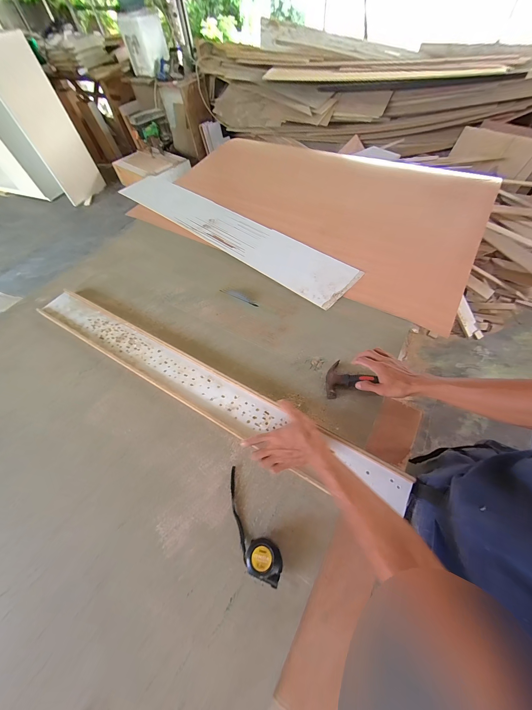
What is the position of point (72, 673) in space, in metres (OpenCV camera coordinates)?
(-0.306, 0.504, 0.382)

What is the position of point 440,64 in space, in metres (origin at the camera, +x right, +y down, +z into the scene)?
(1.241, -2.064, 1.715)

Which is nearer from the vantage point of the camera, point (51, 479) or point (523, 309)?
point (51, 479)

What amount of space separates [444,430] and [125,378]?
1.503m

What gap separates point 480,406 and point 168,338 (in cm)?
76.2

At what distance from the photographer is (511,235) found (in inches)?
56.19

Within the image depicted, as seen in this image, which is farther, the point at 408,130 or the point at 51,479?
the point at 408,130

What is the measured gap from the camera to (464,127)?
1.744 metres

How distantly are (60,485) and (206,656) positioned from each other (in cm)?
44.5

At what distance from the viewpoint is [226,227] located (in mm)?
1004

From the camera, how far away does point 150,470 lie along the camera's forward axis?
1.809 ft

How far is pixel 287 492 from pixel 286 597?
0.527 feet

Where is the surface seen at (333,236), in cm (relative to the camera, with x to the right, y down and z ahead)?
(25.3, -44.5, 90.6)

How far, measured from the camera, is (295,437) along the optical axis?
0.479 meters

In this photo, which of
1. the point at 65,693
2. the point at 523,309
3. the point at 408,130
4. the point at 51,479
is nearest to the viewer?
the point at 65,693

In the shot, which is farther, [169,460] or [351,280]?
[351,280]

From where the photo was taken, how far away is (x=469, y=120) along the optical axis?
68.74 inches

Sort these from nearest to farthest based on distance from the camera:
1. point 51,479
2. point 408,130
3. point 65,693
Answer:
point 65,693
point 51,479
point 408,130

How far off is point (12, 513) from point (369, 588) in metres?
0.738

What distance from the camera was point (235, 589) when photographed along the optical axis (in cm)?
44.0

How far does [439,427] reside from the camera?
1291 millimetres

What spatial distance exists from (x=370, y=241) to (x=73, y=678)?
1.262 metres

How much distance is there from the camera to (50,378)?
687 mm
